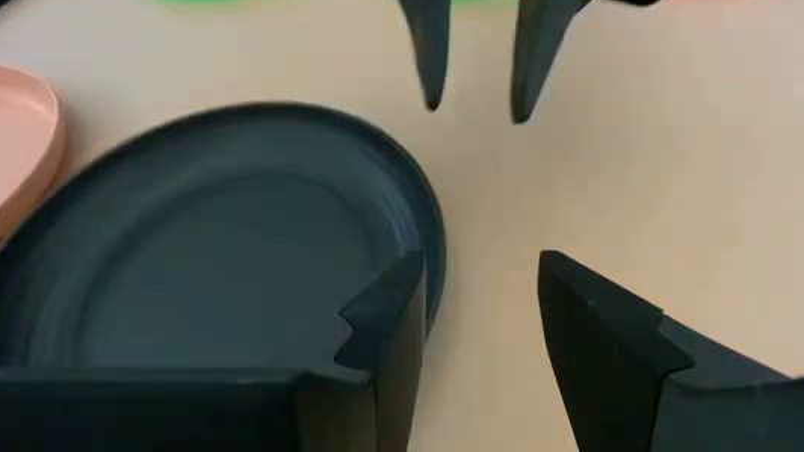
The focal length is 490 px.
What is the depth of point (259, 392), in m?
0.035
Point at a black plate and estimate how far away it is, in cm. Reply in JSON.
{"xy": [186, 263], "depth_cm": 23.5}
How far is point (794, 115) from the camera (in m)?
0.282
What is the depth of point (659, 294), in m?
0.215
